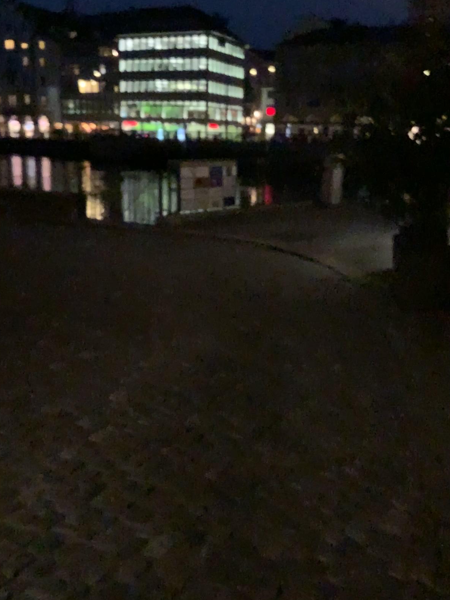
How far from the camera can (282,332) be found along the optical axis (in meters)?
4.42

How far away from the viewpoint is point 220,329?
4.45 m

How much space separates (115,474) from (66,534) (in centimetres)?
40

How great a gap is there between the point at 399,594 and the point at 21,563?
119cm

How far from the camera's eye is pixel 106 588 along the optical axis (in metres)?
1.88

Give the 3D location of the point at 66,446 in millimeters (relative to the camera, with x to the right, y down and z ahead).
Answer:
(-698, 647, 2723)

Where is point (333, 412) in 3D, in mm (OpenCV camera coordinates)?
(564, 582, 3157)

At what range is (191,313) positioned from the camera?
4.88 m

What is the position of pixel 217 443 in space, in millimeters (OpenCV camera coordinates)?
(-34, 654, 2793)

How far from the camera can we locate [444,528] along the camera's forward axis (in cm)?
221

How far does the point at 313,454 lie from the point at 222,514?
0.62 metres

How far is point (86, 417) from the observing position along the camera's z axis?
3.01 m

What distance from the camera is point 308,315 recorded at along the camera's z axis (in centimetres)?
487

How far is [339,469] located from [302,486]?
0.22 meters

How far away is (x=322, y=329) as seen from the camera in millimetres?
4517

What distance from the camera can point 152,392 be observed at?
3341mm

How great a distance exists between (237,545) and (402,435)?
1172 mm
